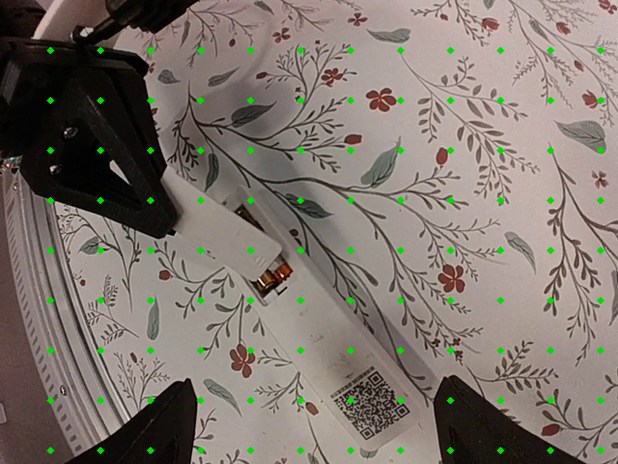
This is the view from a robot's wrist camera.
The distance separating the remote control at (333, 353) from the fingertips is 4.9 cm.
